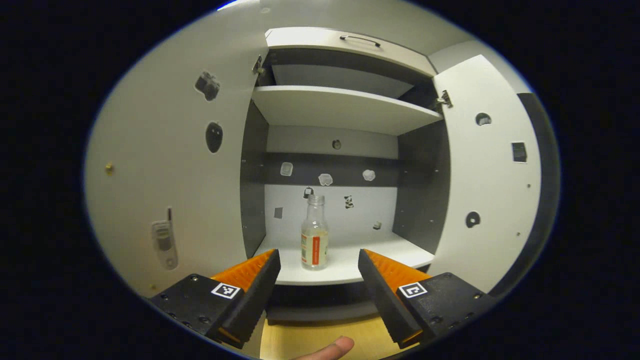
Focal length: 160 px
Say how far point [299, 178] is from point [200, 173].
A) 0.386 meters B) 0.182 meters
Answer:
A
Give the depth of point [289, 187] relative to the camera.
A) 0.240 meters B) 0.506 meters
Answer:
B
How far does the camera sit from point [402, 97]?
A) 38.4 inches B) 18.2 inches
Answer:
B
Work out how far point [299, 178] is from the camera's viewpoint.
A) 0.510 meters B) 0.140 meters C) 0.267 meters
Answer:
A
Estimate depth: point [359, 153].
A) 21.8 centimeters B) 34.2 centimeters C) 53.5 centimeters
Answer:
C
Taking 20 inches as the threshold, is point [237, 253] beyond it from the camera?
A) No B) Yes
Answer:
A
